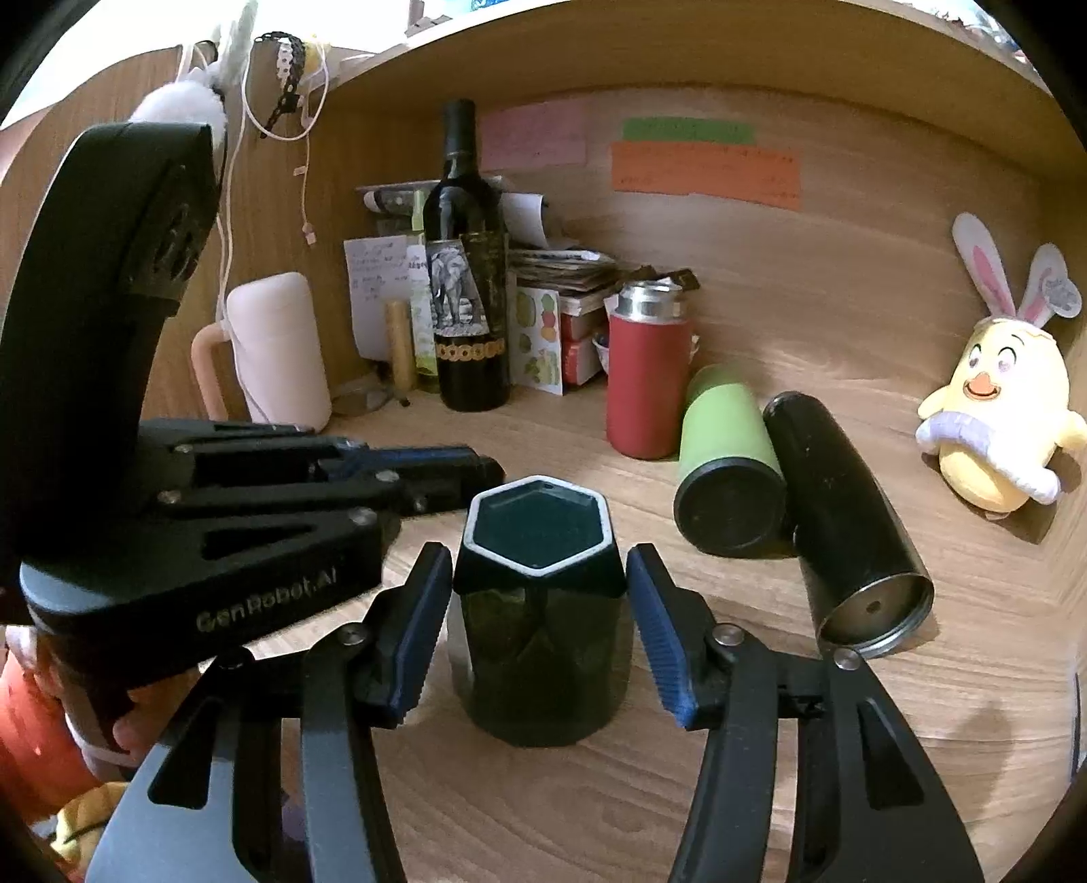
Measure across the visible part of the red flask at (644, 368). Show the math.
Actual size ≈ 5.9 cm
Edges: (607, 367), (689, 370)
Apparent size = √((689 - 607)² + (370 - 367)²) = 82 px
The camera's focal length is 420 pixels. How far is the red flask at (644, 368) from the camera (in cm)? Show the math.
Distance = focal length · actual size / apparent size = 420 · 5.9 / 82 = 30.2 cm
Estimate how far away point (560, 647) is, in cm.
10.8
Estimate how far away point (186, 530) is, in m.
0.062
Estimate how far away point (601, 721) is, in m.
0.133
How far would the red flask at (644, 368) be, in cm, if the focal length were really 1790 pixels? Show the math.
Distance = focal length · actual size / apparent size = 1790 · 5.9 / 82 = 128.8 cm
